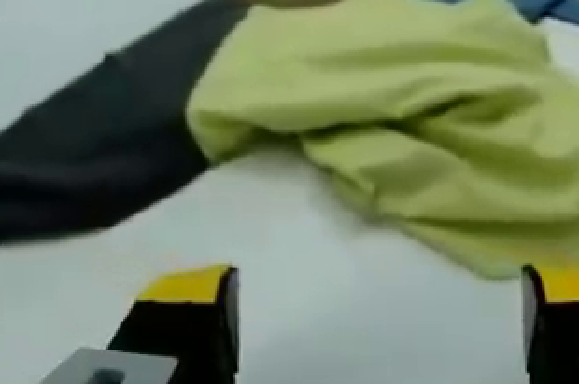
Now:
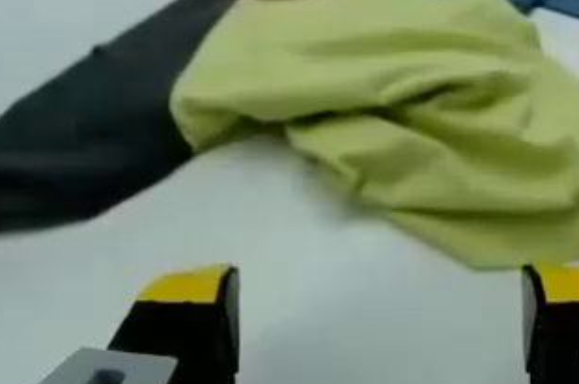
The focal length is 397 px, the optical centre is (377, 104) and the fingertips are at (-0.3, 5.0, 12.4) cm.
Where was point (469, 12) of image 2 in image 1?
[480, 23]
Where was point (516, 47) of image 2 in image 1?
[527, 59]
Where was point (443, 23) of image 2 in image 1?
[455, 34]
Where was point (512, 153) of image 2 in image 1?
[524, 165]
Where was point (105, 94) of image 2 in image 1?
[118, 103]
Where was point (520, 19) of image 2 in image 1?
[529, 30]
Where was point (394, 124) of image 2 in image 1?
[408, 137]
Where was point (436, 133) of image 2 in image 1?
[449, 145]
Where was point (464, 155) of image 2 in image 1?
[476, 167]
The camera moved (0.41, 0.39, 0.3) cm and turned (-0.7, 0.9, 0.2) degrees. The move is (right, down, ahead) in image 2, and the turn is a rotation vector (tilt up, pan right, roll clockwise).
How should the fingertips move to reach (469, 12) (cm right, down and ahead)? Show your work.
Match in image 1: (480, 23)
Lens distortion: small
With the camera's turn undone = (480, 23) rotated by (0.7, -0.9, -0.2) degrees = (473, 18)
Disparity in y = 18 - 12 = 6 px, too small to triangulate
Depth by eye ≈ 30.8 cm
Right of the camera ≈ 7.4 cm
Down from the camera ≈ -7.5 cm
Offset = (right, down, depth) - fingertips = (7.4, -7.5, 30.8) - (-0.3, 5.0, 12.4) = (7.7, -12.5, 18.4) cm
If I closed now, would that point be between the fingertips? no
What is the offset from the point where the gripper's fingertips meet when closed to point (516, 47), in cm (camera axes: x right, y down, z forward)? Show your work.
Match in image 1: (527, 59)
Lens distortion: small
With the camera's turn undone = (527, 59) rotated by (0.7, -0.9, -0.2) degrees = (520, 54)
Disparity in y = 54 - 47 = 7 px, too small to triangulate
Depth by eye ≈ 27.2 cm
Right of the camera ≈ 10.0 cm
Down from the camera ≈ -4.1 cm
Offset = (right, down, depth) - fingertips = (10.0, -4.1, 27.2) - (-0.3, 5.0, 12.4) = (10.3, -9.1, 14.8) cm
If I closed now, would that point be between the fingertips? no
